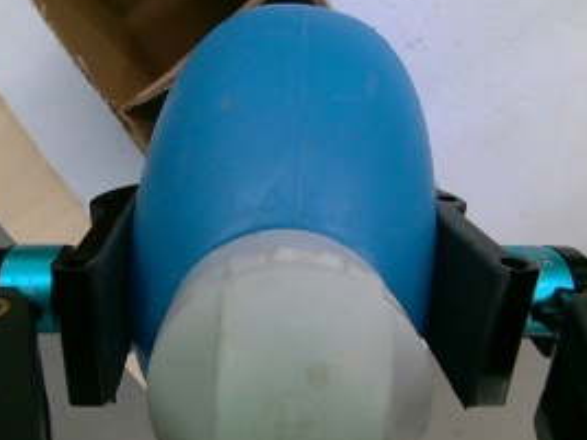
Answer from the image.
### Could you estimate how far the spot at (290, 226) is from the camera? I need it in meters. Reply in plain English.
Seen from the camera, the spot at (290, 226) lies at a depth of 0.078 meters.

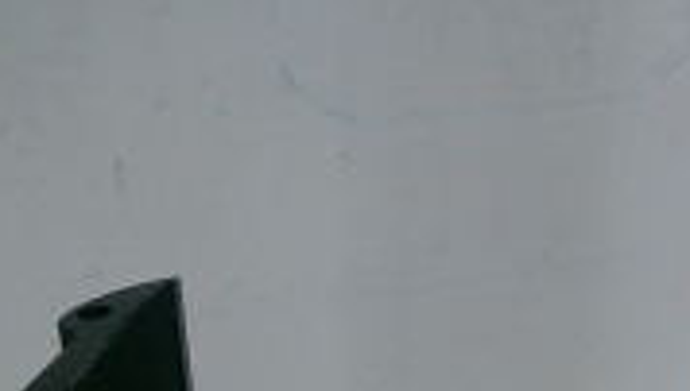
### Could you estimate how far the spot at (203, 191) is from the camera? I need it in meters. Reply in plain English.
Seen from the camera, the spot at (203, 191) lies at a depth of 0.336 meters.

